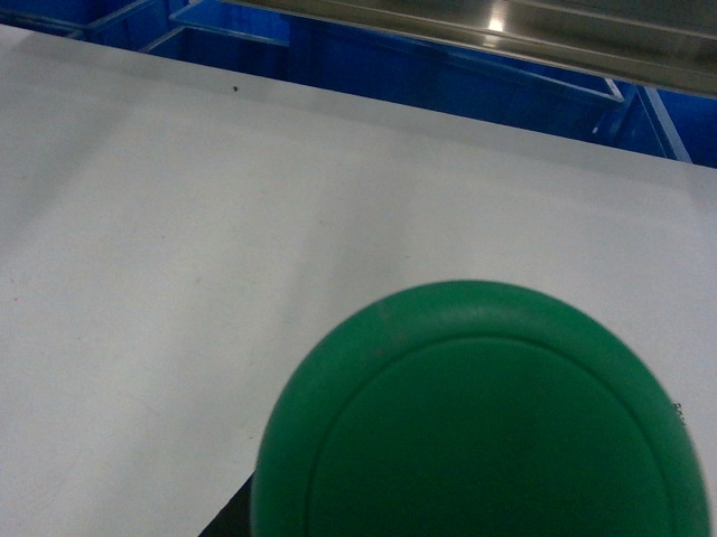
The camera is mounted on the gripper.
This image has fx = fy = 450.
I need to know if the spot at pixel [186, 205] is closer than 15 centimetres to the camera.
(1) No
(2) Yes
(1) No
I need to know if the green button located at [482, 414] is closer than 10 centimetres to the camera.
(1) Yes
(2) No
(1) Yes
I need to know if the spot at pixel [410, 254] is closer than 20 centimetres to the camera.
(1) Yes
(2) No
(2) No
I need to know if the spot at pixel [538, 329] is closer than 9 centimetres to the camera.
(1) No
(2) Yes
(2) Yes
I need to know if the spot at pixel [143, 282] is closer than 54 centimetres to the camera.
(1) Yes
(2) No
(1) Yes
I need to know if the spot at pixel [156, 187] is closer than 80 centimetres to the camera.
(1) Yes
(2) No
(1) Yes
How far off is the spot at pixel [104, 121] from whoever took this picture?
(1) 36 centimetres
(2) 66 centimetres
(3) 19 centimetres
(1) 36 centimetres
